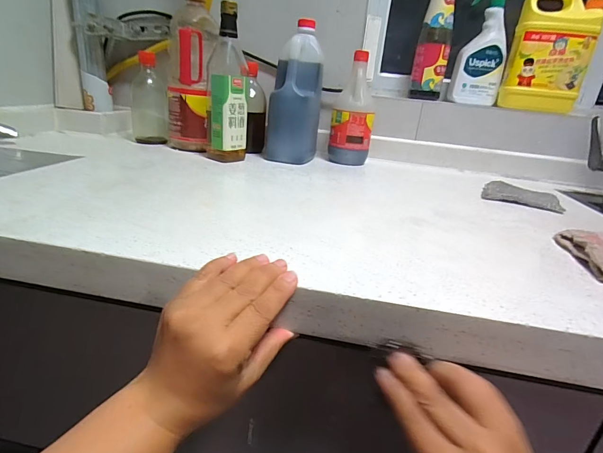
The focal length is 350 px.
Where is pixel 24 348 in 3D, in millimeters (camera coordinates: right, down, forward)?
(-392, 173, 501)

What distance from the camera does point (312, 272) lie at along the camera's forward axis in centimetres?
30.4

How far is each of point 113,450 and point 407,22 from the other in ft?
3.138

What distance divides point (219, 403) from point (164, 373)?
43mm

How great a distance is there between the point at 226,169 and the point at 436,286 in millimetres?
423

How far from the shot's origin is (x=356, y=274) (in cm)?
30.8

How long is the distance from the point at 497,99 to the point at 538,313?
0.684m

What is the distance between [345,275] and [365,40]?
0.644 metres

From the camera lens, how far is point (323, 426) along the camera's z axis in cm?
49.4

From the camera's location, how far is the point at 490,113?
78.4 cm

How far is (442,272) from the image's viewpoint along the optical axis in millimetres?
328

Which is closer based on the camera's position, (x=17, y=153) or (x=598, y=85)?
(x=17, y=153)

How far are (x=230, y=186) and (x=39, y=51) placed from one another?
569 millimetres

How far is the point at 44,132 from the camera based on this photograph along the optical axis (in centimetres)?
74.2

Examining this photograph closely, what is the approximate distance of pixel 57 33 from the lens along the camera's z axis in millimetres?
757

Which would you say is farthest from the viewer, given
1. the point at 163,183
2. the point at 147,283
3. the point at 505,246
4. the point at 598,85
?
the point at 598,85

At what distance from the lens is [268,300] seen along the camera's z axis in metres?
0.261

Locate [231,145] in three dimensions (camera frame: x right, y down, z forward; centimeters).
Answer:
(-12.8, -14.8, 65.0)

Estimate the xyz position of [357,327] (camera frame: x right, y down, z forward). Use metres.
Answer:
(0.045, 0.081, 0.285)

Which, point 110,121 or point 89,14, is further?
point 110,121

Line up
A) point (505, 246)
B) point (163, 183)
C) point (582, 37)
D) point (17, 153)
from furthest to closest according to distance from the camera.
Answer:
point (582, 37), point (17, 153), point (163, 183), point (505, 246)

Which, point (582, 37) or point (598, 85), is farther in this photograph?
point (598, 85)

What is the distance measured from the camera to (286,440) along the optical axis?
0.477 metres
